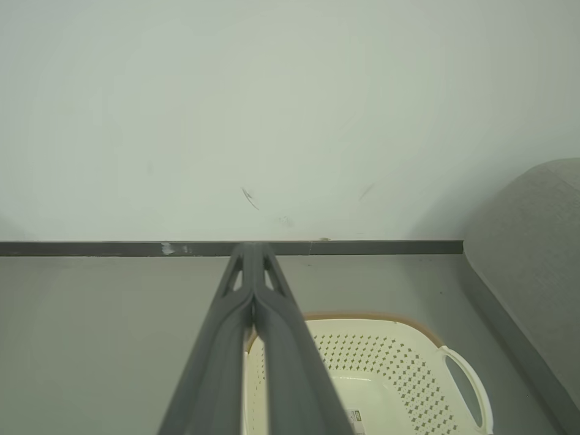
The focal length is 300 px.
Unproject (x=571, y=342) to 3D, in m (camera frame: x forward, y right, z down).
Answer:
(0.431, 0.390, 0.173)

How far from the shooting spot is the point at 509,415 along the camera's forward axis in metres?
0.51

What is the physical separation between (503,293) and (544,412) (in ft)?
0.65

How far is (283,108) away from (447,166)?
366 millimetres

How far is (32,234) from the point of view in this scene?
2.077 ft

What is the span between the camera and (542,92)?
557mm

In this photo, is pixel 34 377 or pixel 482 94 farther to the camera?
pixel 482 94

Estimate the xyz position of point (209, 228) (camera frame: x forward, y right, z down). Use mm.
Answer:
(683, -187, 28)

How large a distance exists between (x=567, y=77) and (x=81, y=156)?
90.5 cm

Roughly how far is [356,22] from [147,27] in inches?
12.55

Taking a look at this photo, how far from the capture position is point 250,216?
2.218 ft

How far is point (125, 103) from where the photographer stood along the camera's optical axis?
0.48 m

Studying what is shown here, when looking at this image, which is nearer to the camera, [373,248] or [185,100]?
[185,100]

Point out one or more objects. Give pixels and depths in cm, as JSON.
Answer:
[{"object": "basket", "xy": [406, 364], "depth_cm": 47.9}]

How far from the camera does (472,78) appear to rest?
1.738 ft

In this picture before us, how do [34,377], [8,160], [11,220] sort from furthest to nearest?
1. [11,220]
2. [8,160]
3. [34,377]

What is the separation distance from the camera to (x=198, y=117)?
0.52 m

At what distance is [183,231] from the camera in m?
0.68
